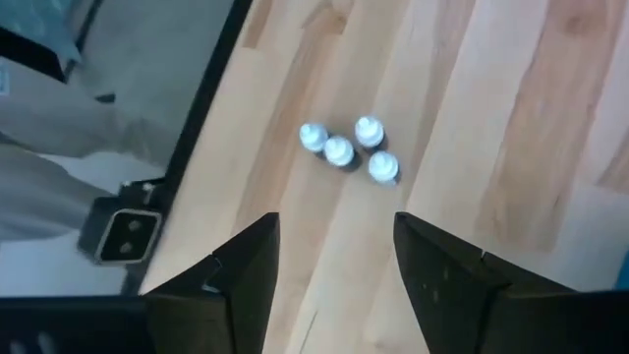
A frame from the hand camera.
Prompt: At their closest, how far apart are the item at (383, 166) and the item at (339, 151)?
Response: approximately 1.3 cm

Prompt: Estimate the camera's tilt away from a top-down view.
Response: approximately 21°

